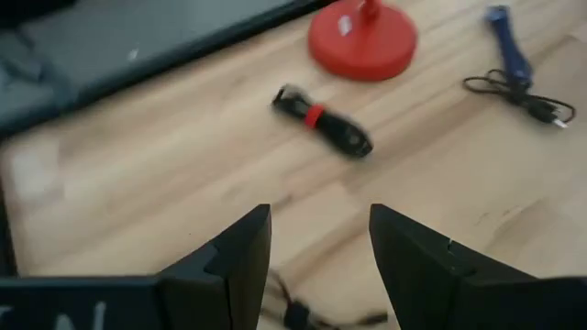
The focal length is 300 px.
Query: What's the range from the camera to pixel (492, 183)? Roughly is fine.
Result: Judging by eye, pixel (492, 183) is 32cm from the camera.
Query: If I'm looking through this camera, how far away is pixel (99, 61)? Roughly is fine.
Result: Pixel (99, 61) sits 41cm from the camera.
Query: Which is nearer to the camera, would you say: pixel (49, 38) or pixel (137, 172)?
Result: From the camera's viewpoint, the closer of pixel (49, 38) and pixel (137, 172) is pixel (137, 172).
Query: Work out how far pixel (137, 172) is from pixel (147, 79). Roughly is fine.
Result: In the real scene, pixel (137, 172) and pixel (147, 79) are separated by 14cm, point to point.
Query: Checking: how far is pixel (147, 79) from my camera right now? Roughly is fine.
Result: The depth of pixel (147, 79) is 40cm.
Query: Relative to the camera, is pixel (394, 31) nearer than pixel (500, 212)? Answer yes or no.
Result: no
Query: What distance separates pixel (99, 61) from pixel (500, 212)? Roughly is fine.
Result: A string stretched from pixel (99, 61) to pixel (500, 212) would measure 53cm.
